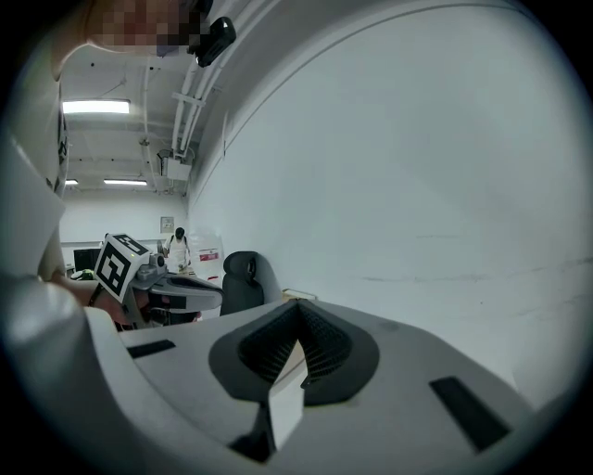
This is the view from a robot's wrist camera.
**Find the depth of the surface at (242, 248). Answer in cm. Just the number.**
94.3

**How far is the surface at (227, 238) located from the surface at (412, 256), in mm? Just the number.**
1251

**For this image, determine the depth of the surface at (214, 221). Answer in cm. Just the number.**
147.0

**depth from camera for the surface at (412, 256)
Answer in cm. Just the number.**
29.5

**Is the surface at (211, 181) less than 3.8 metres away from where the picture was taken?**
yes

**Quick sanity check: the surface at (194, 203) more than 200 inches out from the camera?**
no

